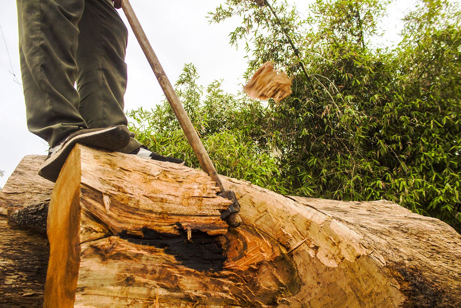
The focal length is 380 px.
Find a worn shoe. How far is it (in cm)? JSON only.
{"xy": [87, 139], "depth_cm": 90.8}
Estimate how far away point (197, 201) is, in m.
0.97
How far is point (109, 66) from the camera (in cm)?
129.0
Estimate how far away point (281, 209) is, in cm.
108.4
